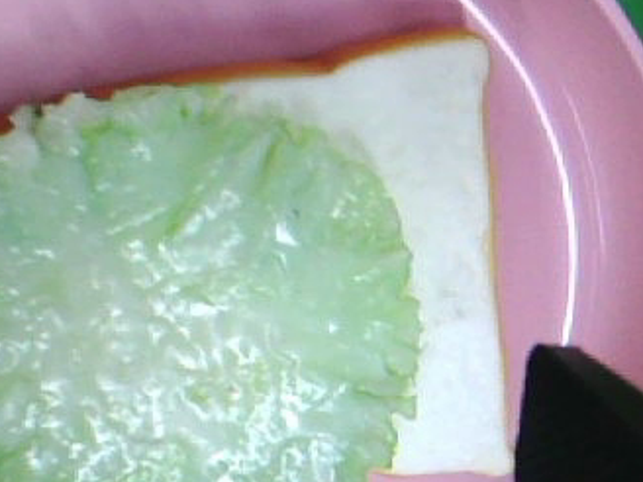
<question>How far ahead of the fingertips, along the gripper's axis, is the lettuce seen at <173, 343>? Roughly is fine.</question>
<answer>Roughly 8 centimetres.</answer>
<question>Does the end effector need a leftward or rightward shift to align with the lettuce seen at <173, 343>?</question>
<answer>Left.</answer>
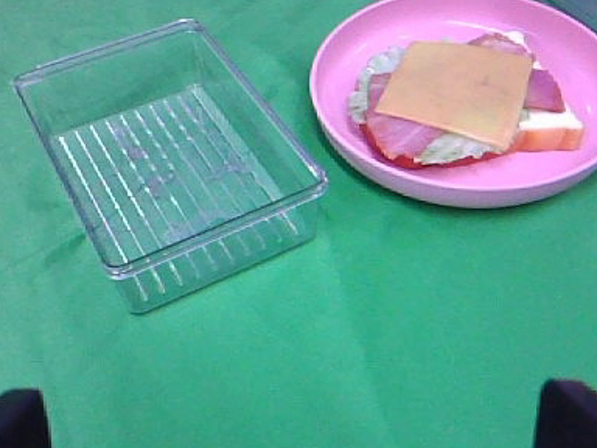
<question>How far ahead of the fingertips, along the gripper's axis, is the empty tray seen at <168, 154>? Roughly is fine.</question>
<answer>Roughly 40 centimetres.</answer>
<question>Does the end effector need a leftward or rightward shift to align with the sandwich?</question>
<answer>Right.</answer>
